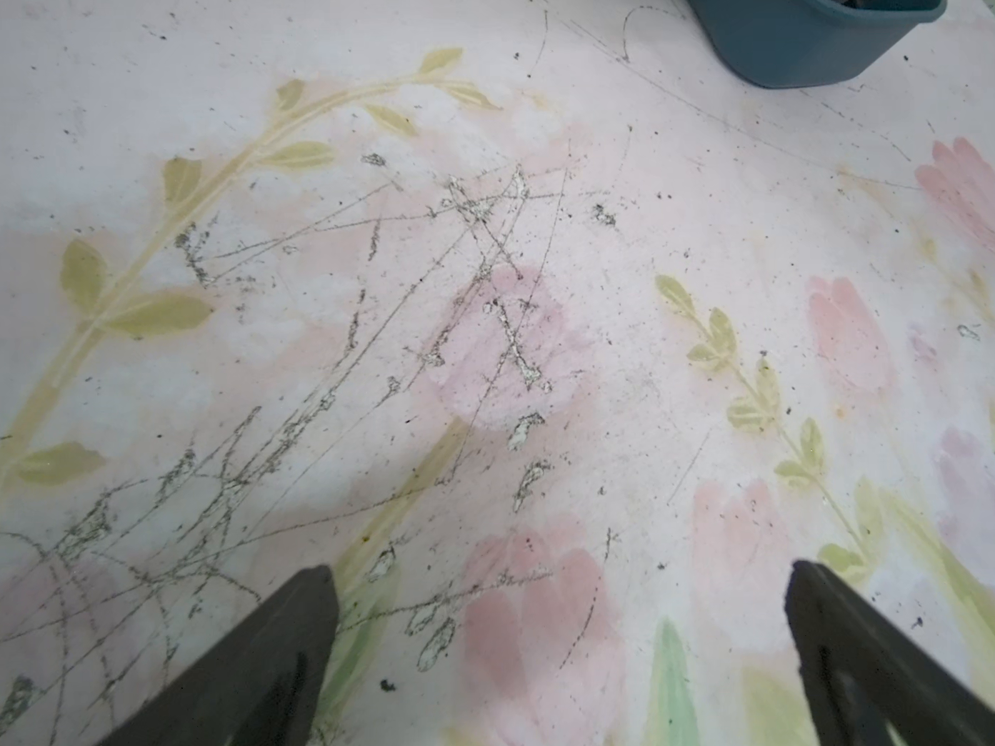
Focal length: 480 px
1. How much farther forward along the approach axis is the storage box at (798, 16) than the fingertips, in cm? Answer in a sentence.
Moving straight along its axis, the tool tip reaches the level of the storage box at (798, 16) after 25.1 cm.
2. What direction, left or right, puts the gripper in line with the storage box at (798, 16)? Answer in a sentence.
To line up with the storage box at (798, 16), the gripper must shift right.
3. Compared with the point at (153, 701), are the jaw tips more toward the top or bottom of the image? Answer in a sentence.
The jaw tips are nearer the top of the image than the point at (153, 701).
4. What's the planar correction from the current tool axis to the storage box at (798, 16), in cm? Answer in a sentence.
The in-plane displacement from the gripper axis to the storage box at (798, 16) amounts to 13.3 cm right and 10.9 cm up.
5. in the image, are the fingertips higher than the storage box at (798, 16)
No.
